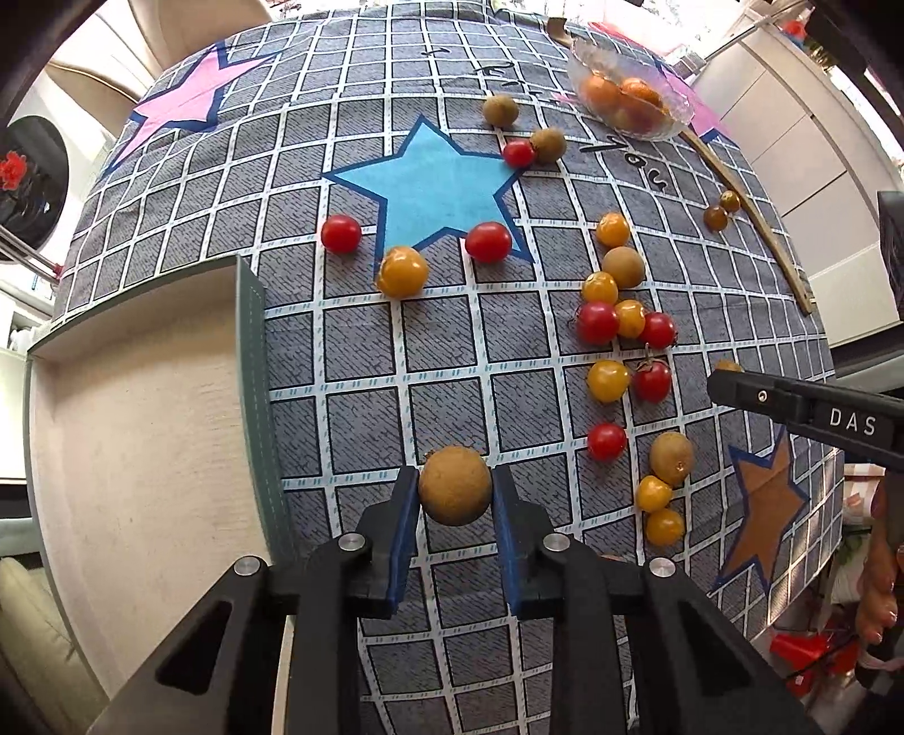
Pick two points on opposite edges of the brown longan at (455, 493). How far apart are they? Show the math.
Actual size ≈ 2.7 cm
Opposite edges: (455, 445), (455, 526)
Size in pixels = 526 - 445 = 81 px
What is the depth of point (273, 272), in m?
0.163
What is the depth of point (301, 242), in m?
0.169
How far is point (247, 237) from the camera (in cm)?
16.5
